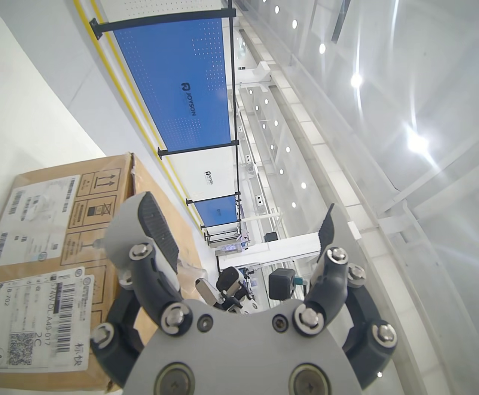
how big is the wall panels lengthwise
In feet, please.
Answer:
About 4.6 feet
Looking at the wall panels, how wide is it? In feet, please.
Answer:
About 3.0 feet
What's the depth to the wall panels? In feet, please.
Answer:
About 5.8 feet
